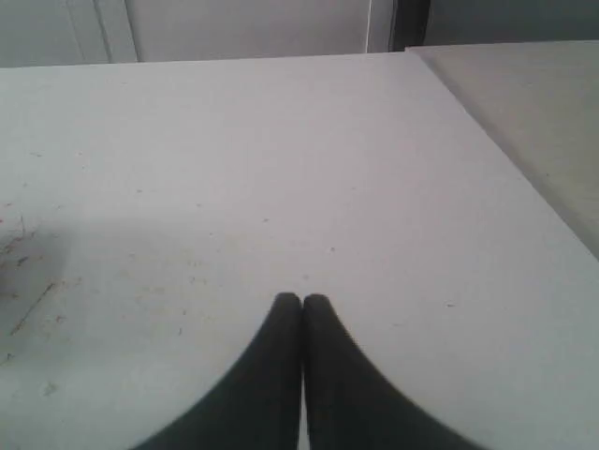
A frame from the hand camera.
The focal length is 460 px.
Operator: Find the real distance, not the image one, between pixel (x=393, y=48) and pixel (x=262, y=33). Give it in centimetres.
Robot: 30.0
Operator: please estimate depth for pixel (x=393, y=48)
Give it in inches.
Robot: 41.8
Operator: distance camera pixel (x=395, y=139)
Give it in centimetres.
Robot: 51.1
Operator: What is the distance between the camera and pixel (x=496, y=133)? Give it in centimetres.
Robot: 53.4
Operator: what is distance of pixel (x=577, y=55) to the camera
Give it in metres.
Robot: 0.733
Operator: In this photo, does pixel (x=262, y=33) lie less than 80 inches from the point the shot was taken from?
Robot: Yes.
